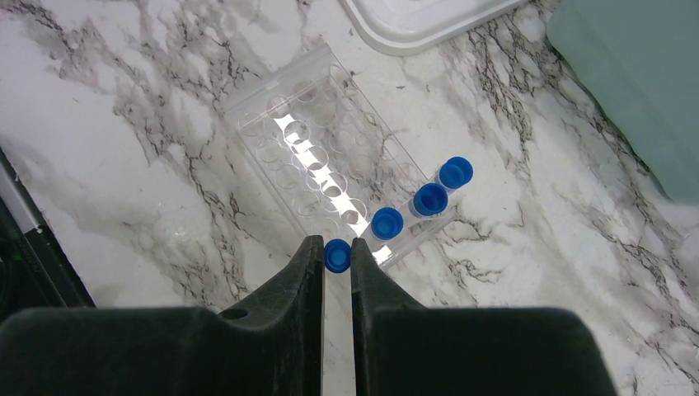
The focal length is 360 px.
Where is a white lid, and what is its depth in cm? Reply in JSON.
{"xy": [401, 25], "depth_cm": 25.0}
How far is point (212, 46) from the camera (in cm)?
25.1
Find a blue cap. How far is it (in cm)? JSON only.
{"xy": [387, 222], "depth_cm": 14.6}
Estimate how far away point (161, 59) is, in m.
0.247
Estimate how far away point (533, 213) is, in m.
0.243
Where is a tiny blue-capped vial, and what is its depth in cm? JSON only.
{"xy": [455, 175], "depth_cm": 15.2}
